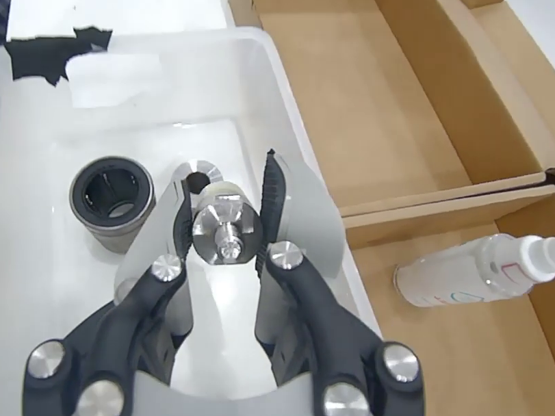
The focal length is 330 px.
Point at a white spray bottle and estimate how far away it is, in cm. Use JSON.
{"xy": [499, 266], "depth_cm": 18.2}
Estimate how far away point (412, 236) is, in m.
0.29
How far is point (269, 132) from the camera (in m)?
0.26
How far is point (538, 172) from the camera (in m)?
0.26
